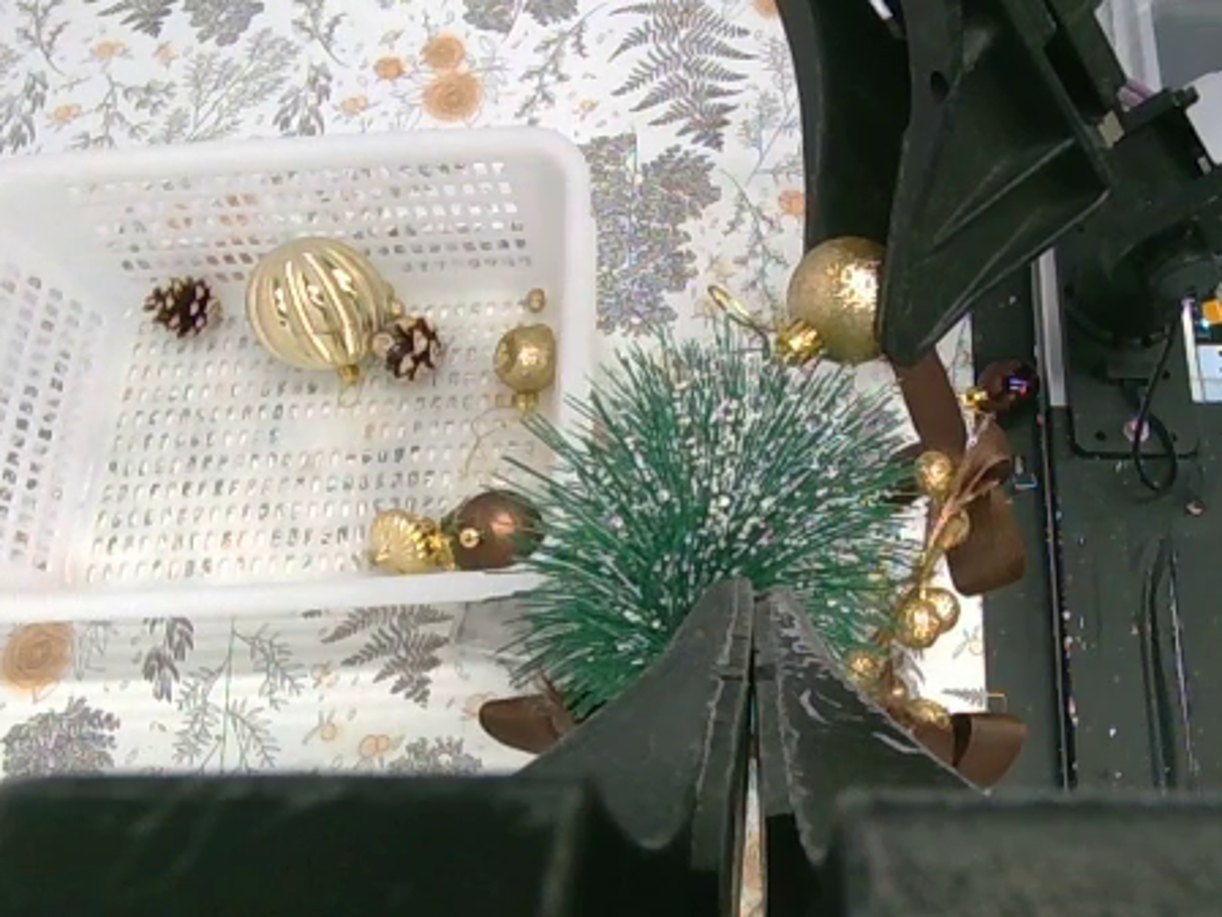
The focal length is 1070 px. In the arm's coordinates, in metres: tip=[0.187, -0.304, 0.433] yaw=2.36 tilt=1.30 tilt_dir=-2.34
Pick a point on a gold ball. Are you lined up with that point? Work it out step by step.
Gold ball: at (834, 284)
Going straight down, the gripper lands at: (790, 860)
Offset right in the image ≈ 0.017 m
Offset up in the image ≈ 0.133 m
Image right, in the arm's axes = (cos(yaw), sin(yaw)) = (cos(2.36), sin(2.36)) = (-0.710, 0.704)
Image up, in the arm's axes = (-sin(yaw), cos(yaw)) = (-0.704, -0.710)
Move = offset right · image right + offset up · image up = 0.017 · (-0.710, 0.704) + 0.133 · (-0.704, -0.710) = (-0.106, -0.082) m
Target = tip + move = (0.187, -0.304) + (-0.106, -0.082) = (0.081, -0.386) m
Distance to move = √((-0.106)² + (-0.082)²) = 0.134 m
Lined up (within 0.02 m)? 0.134 ≥ 0.02, so no
